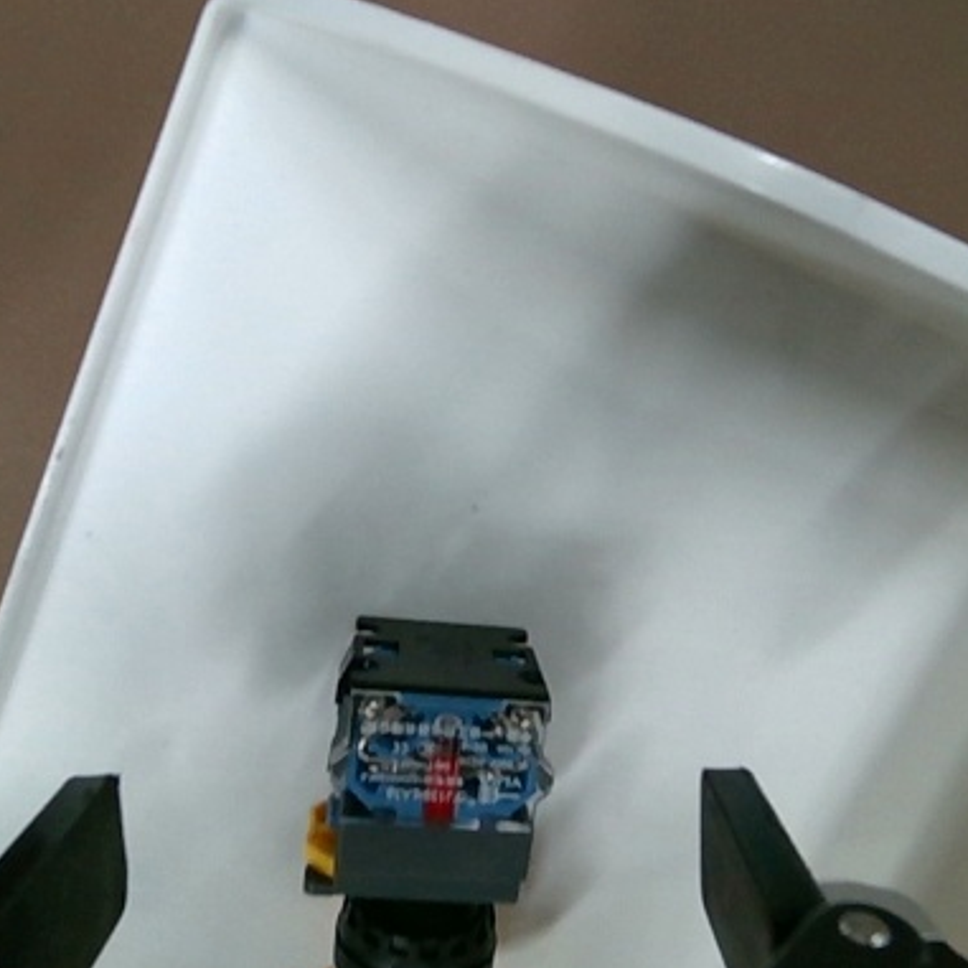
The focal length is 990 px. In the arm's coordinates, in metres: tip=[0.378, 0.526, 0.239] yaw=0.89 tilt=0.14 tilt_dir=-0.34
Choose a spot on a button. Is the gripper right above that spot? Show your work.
Button: pixel (440, 793)
Where the gripper would land: (411, 788)
Gap right in the picture ≈ 0.005 m
Gap up in the picture ≈ 0.002 m
Picture right, in the arm's axes = (cos(yaw), sin(yaw)) = (cos(0.89), sin(0.89)) = (0.629, 0.777)
Picture up, in the arm's axes = (-sin(yaw), cos(yaw)) = (-0.777, 0.629)
Move = gap right × picture right + gap up × picture up = 0.005 × (0.629, 0.777) + 0.002 × (-0.777, 0.629) = (0.002, 0.005) m
Target = tip + move = (0.378, 0.526) + (0.002, 0.005) = (0.380, 0.531) m
Distance to move = √(0.002² + 0.005²) = 0.005 m
Lined up (within 0.02 m)? 0.005 < 0.02, so yes
